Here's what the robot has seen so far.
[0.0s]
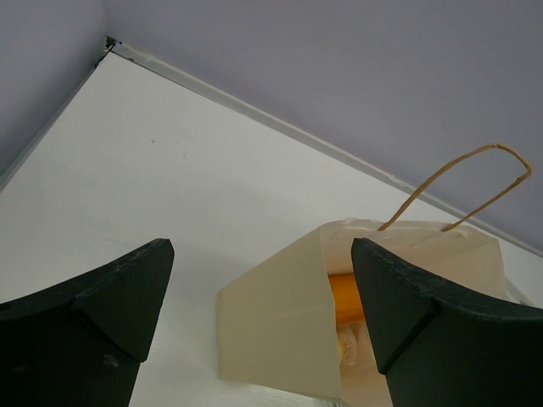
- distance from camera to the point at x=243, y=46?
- about 21.1 inches
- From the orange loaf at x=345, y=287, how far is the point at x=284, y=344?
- about 6.5 inches
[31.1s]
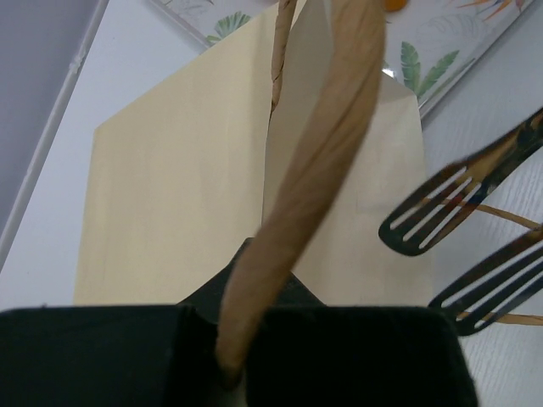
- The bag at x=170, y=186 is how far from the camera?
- about 8.6 inches
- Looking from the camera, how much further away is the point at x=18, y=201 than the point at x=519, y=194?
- about 7.7 inches
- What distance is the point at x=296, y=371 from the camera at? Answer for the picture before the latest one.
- about 9.7 inches
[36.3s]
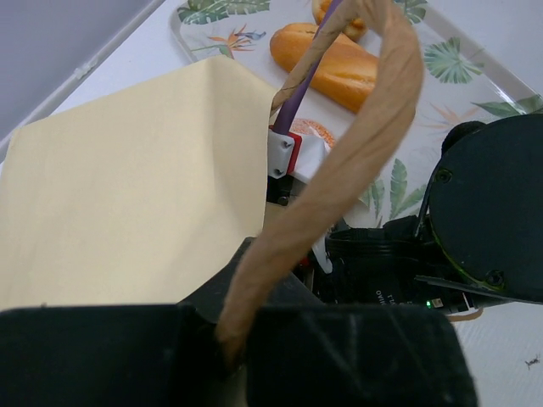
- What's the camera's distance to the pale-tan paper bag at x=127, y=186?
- about 8.4 inches
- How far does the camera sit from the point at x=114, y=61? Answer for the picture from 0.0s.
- about 21.6 inches
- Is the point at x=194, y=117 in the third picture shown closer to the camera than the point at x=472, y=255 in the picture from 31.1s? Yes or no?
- yes
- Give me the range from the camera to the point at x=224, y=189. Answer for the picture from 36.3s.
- about 7.0 inches
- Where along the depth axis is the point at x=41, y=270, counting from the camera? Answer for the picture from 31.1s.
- about 17.3 inches
